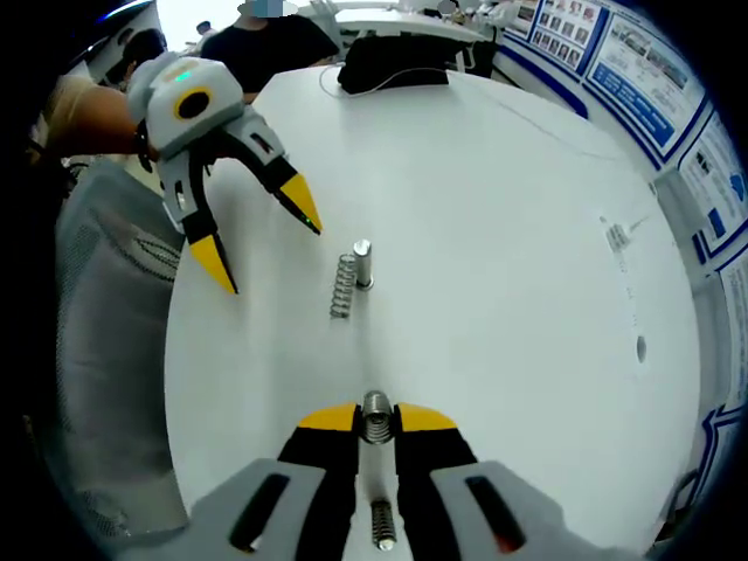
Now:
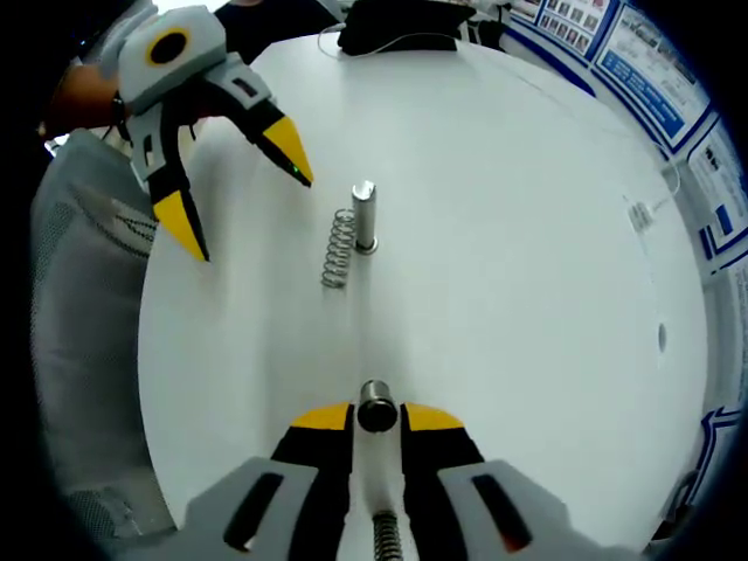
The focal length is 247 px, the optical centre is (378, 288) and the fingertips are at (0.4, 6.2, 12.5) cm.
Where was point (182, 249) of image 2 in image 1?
[213, 283]
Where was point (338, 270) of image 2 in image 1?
[343, 304]
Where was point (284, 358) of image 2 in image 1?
[299, 374]
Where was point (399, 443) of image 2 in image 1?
[393, 445]
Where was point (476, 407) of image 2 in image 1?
[469, 412]
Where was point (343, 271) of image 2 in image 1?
[347, 304]
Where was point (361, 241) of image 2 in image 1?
[361, 280]
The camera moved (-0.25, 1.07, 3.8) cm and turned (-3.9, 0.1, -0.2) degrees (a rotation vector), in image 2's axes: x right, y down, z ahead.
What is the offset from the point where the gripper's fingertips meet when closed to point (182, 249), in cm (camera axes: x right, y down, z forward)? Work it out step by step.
Same point in image 1: (213, 283)
Lens distortion: too large to triangulate
Estimated depth ≈ 16.0 cm
Right of the camera ≈ -16.7 cm
Down from the camera ≈ -3.3 cm
From the fingertips = (right, down, depth) - fingertips = (-16.7, -3.3, 16.0) - (0.4, 6.2, 12.5) = (-17.1, -9.5, 3.5) cm
Between the fingers? no
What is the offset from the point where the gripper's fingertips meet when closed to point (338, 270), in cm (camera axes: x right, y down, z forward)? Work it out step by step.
Same point in image 1: (343, 304)
Lens distortion: small
Corrected for the turn = (343, 304) rotated by (3.9, -0.1, 0.2) degrees = (343, 287)
Disparity in y = 287 - 270 = 17 px
Pixels from centre = 287 - 288 = -1 px
Depth = (focal length * move down - pixels from centre * move ahead) / disparity = (247 * 1.07 - (-1) * 3.8) / 17 = (264.29 - (-3.8)) / 17 = 268.09 / 17 = 15.8 cm
Right of the camera = (x - centre x) * depth / focal length = (338 - 378) * 15.8 / 247 = -2.6 cm
Down from the camera = (y - centre y) * depth / focal length = (270 - 288) * 15.8 / 247 = -1.2 cm
From the fingertips = (right, down, depth) - fingertips = (-2.6, -1.2, 15.8) - (0.4, 6.2, 12.5) = (-3.0, -7.4, 3.3) cm
Between the fingers? no
